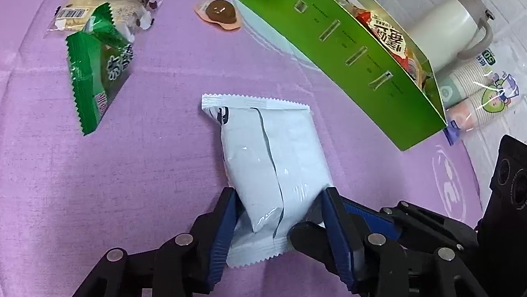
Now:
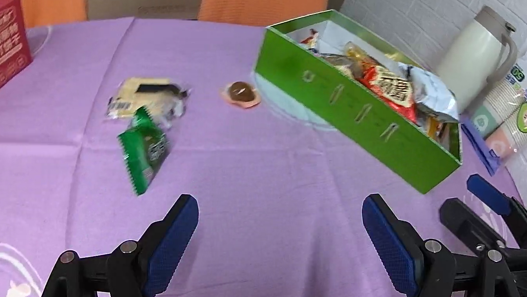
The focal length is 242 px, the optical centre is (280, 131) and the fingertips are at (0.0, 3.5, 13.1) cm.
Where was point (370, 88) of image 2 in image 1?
[369, 30]
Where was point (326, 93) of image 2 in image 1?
[317, 29]
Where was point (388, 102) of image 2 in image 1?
[386, 49]
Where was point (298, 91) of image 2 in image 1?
[282, 23]
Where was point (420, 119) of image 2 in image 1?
[413, 73]
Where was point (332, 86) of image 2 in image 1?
[328, 20]
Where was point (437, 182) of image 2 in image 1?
[417, 141]
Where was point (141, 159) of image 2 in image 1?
[94, 76]
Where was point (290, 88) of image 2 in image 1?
[272, 19]
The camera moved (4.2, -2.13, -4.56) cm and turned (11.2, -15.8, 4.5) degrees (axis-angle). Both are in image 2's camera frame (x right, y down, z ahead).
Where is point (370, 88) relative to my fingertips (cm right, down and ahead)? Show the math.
Same point in image 1: (369, 30)
Lens distortion: large, but it has little effect on this depth
With the camera's turn undone = (369, 30) rotated by (-11.2, 15.8, -4.5) degrees = (438, 62)
Parallax in x = 438 - 370 = 68 px
Pixels from centre = 438 - 280 = 158 px
Depth = (focal length * move right - pixels from centre * move ahead) / parallax = (242 * 4.2 - 158 * (-4.56)) / 68 = (1016.4 - (-720.48)) / 68 = 1736.88 / 68 = 25.5 cm
Right of the camera ~ 10.1 cm
Down from the camera ~ -4.9 cm
From the fingertips = (right, down, depth) - fingertips = (10.1, -4.9, 25.5) - (0.0, 3.5, 13.1) = (10.1, -8.4, 12.4) cm
If I closed now, would that point be between the fingertips? no
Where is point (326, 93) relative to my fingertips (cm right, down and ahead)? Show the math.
Same point in image 1: (317, 29)
Lens distortion: small
With the camera's turn undone = (317, 29) rotated by (-11.2, 15.8, -4.5) degrees = (379, 70)
Parallax in x = 379 - 326 = 53 px
Pixels from centre = 379 - 280 = 99 px
Depth = (focal length * move right - pixels from centre * move ahead) / parallax = (242 * 4.2 - 99 * (-4.56)) / 53 = (1016.4 - (-451.44)) / 53 = 1467.84 / 53 = 27.7 cm
Right of the camera = (x - centre x) * depth / focal length = (326 - 280) * 27.7 / 242 = 5.3 cm
Down from the camera = (y - centre y) * depth / focal length = (93 - 131) * 27.7 / 242 = -4.3 cm
From the fingertips = (right, down, depth) - fingertips = (5.3, -4.3, 27.7) - (0.0, 3.5, 13.1) = (5.3, -7.8, 14.6) cm
If I closed now, would that point be between the fingertips? no
